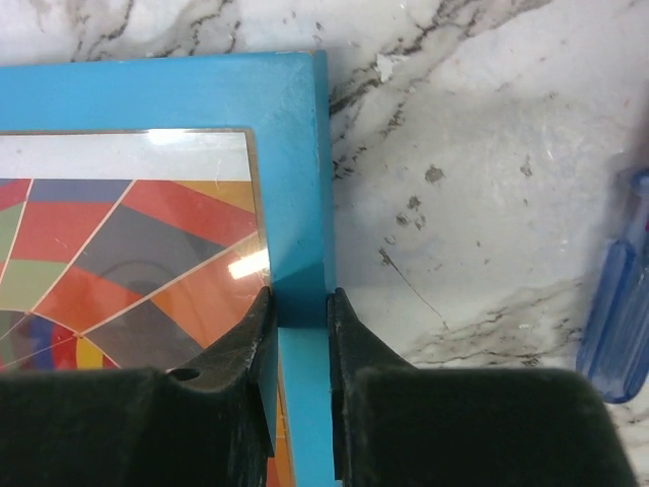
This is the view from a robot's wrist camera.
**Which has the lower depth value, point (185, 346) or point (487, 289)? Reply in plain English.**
Point (487, 289) is closer to the camera.

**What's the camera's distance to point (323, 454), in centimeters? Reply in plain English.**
That's 17.1 centimetres.

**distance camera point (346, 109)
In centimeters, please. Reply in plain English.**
The camera is 12.9 centimetres from point (346, 109).

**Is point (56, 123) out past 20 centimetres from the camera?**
No.

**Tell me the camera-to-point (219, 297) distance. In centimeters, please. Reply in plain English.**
About 15.7 centimetres from the camera.

